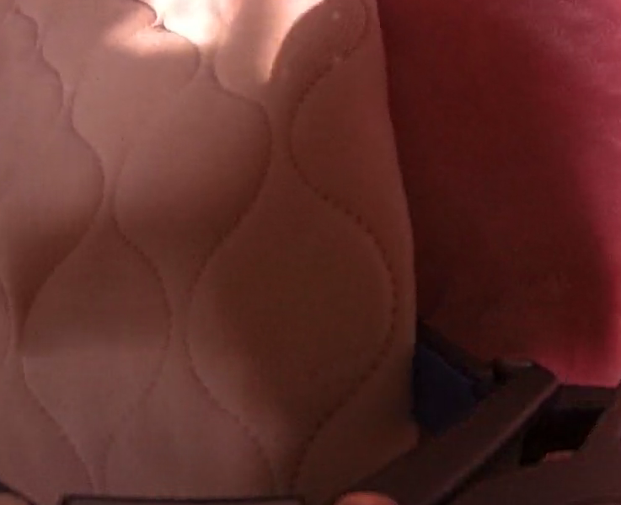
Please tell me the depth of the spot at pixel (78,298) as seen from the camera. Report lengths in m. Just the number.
0.151
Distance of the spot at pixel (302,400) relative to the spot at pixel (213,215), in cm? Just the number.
4.9
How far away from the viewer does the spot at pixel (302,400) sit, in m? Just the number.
0.128
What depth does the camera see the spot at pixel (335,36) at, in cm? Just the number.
16.4
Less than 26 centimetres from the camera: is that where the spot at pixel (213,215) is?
yes
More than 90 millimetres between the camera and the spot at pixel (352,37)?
yes
